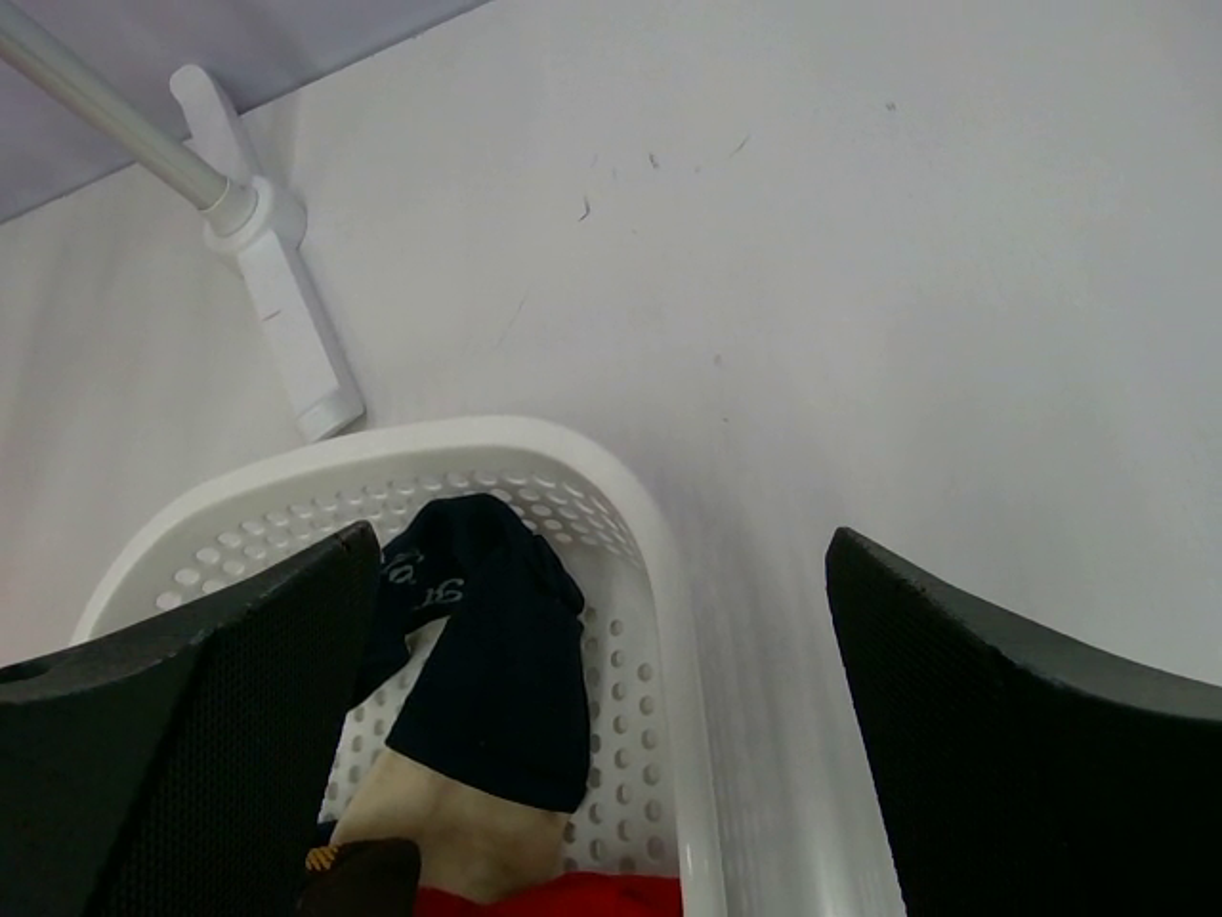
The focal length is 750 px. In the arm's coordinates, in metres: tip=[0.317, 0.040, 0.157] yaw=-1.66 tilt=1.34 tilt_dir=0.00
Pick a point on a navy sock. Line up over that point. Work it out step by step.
Navy sock: pixel (485, 650)
Spot straight below the gripper: (683, 612)
Offset right in the picture ≈ -0.075 m
Offset up in the picture ≈ -0.001 m
Picture right, in the arm's axes = (cos(yaw), sin(yaw)) = (cos(-1.66), sin(-1.66)) = (-0.089, -0.996)
Picture up, in the arm's axes = (-sin(yaw), cos(yaw)) = (0.996, -0.089)
Move = offset right × picture right + offset up × picture up = -0.075 × (-0.089, -0.996) + (-0.001) × (0.996, -0.089) = (0.006, 0.075) m
New position = tip + move = (0.317, 0.040) + (0.006, 0.075) = (0.323, 0.115) m
Distance to move = √(0.006² + 0.075²) = 0.075 m
Lined up already (within 0.02 m)? 0.075 ≥ 0.02, so no
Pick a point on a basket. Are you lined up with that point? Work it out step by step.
Basket: pixel (650, 553)
Spot straight below the gripper: (683, 612)
Offset right in the picture ≈ -0.008 m
Offset up in the picture ≈ 0.016 m
Picture right, in the arm's axes = (cos(yaw), sin(yaw)) = (cos(-1.66), sin(-1.66)) = (-0.089, -0.996)
Picture up, in the arm's axes = (-sin(yaw), cos(yaw)) = (0.996, -0.089)
Move = offset right × picture right + offset up × picture up = -0.008 × (-0.089, -0.996) + 0.016 × (0.996, -0.089) = (0.017, 0.007) m
New position = tip + move = (0.317, 0.040) + (0.017, 0.007) = (0.334, 0.047) m
Distance to move = √(0.017² + 0.007²) = 0.018 m
Lined up (within 0.02 m)? 0.018 < 0.02, so yes
